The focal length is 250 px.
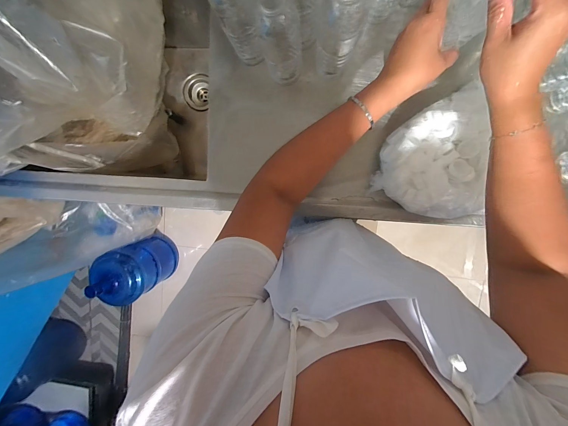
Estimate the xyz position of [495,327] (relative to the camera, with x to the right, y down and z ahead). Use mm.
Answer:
(217, 117, 258)

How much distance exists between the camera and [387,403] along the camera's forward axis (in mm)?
177

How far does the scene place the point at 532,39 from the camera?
242mm

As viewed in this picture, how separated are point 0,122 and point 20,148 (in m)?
0.071

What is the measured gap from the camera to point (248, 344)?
0.179m

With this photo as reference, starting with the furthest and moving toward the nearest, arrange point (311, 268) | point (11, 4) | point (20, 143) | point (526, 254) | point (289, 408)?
point (20, 143), point (11, 4), point (526, 254), point (311, 268), point (289, 408)

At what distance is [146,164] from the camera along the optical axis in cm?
69.8

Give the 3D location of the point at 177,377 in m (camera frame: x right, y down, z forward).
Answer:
(-0.069, 0.106, 0.162)

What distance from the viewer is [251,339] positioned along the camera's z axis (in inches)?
7.18

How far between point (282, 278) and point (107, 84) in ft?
1.680

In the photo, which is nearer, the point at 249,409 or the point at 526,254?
the point at 249,409

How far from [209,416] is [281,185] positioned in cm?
23.2

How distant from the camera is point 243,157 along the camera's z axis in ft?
1.657

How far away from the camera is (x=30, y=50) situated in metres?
0.394

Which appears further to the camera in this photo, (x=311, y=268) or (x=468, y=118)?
(x=468, y=118)

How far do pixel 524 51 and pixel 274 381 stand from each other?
0.378 metres

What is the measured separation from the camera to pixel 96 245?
116.0 cm

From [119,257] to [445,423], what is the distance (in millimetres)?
1349

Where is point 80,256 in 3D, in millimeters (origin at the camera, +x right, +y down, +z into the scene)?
(-915, 194, 1125)

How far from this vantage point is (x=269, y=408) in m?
0.162

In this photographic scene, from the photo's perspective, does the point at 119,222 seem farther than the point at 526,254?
Yes

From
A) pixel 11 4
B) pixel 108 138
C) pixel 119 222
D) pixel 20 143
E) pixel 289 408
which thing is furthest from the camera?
pixel 119 222

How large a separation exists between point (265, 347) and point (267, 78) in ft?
1.504
